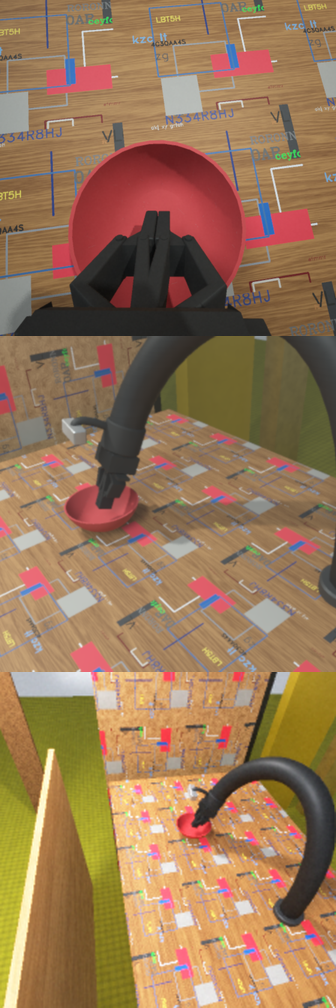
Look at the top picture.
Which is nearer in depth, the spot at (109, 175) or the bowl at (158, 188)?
spot at (109, 175)
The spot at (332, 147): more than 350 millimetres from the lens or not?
No.
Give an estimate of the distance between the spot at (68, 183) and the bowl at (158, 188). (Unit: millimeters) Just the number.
97
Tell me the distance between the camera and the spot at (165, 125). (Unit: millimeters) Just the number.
187
